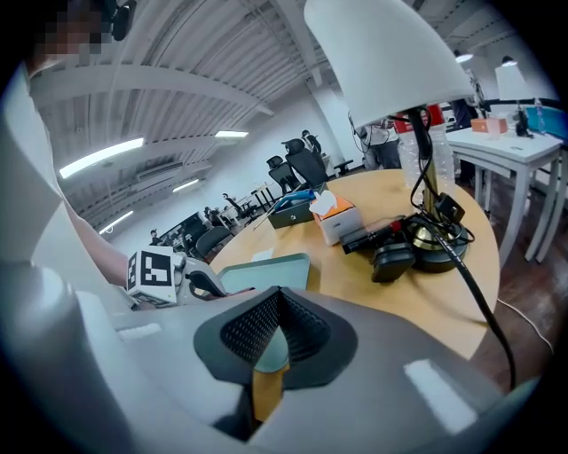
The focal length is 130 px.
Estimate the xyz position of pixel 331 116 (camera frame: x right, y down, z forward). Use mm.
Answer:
(1286, -2832, 2892)

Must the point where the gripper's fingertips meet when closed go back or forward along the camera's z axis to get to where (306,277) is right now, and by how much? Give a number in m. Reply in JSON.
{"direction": "forward", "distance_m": 0.144}

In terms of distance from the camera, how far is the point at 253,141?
12.627 ft

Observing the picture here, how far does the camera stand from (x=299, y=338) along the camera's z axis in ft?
0.253

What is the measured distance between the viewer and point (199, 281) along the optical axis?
0.239 metres

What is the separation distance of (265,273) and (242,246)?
299 mm

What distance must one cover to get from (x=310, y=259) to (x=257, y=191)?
3.924 meters

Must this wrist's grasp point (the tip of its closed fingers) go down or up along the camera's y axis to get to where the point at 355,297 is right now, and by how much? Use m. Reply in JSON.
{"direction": "down", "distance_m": 0.060}

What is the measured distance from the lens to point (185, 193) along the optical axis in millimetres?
4515

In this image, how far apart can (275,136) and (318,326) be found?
4.467 metres

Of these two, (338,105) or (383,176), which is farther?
(338,105)

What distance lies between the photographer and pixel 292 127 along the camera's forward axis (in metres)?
3.396

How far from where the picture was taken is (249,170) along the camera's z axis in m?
4.268

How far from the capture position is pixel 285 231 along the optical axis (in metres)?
0.507

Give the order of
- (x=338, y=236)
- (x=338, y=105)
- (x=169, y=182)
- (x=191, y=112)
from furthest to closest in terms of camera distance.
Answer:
1. (x=169, y=182)
2. (x=338, y=105)
3. (x=191, y=112)
4. (x=338, y=236)

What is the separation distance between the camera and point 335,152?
3456mm

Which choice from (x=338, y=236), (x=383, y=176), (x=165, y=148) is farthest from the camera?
(x=165, y=148)

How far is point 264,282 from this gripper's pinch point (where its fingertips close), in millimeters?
227

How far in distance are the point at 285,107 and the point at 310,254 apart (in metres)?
4.435

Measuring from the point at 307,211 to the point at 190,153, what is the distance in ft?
15.231

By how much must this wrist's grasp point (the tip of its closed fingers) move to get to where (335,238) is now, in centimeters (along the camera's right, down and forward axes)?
(12.9, -2.0, 18.9)

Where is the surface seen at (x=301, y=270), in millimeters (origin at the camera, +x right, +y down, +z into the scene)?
(41, 105, 286)

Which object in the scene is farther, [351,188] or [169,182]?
[169,182]

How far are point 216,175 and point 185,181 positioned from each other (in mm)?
1325

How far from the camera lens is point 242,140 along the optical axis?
3903 mm

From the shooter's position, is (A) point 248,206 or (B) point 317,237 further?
(A) point 248,206

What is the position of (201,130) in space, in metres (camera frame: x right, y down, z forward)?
(-2.087, -2.398, 2.758)
